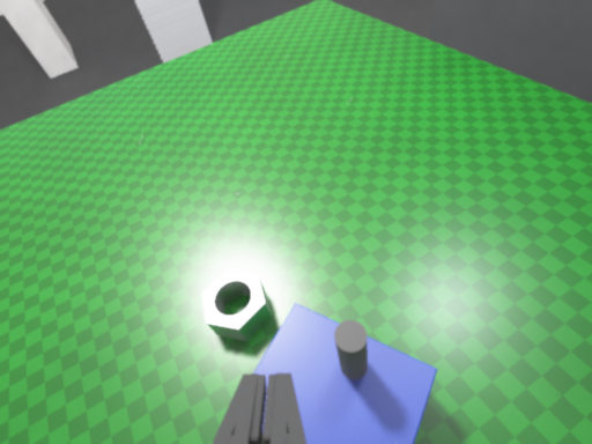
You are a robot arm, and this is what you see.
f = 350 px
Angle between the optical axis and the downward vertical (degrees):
40
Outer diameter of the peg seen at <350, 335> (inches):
0.4
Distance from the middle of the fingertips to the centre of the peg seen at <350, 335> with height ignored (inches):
1.2
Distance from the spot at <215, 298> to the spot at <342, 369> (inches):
3.3
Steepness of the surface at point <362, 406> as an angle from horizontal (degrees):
0
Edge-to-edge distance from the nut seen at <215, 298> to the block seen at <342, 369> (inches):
0.8
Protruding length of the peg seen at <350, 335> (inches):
1.3
